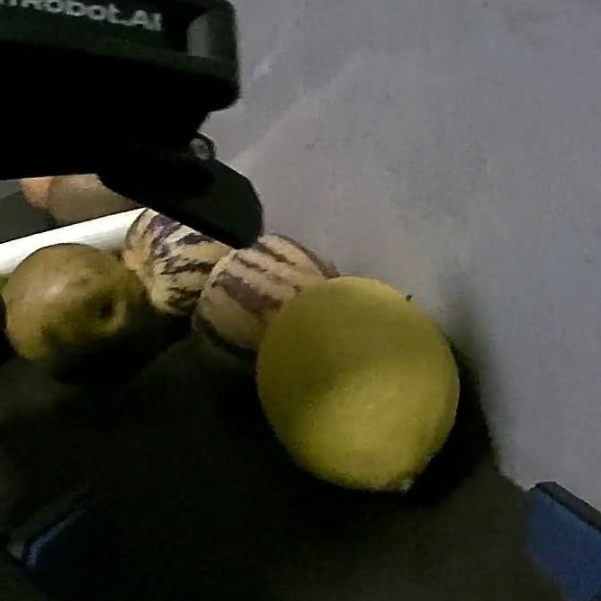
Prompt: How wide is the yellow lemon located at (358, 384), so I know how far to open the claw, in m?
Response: Roughly 0.056 m.

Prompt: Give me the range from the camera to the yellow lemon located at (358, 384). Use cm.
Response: Approximately 16.7 cm.

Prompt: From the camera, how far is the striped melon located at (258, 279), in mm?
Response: The striped melon located at (258, 279) sits about 212 mm away.

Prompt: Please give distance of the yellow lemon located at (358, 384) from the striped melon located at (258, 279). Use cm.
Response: Approximately 6.1 cm.

